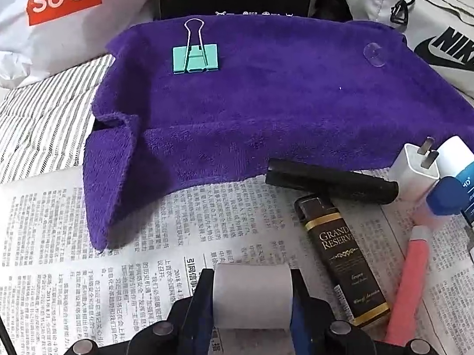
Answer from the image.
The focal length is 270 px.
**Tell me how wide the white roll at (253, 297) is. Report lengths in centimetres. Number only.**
3

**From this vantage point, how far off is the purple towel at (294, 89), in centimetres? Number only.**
21

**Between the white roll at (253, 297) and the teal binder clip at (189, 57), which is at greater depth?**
teal binder clip

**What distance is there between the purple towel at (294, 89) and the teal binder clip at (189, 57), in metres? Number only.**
0.10

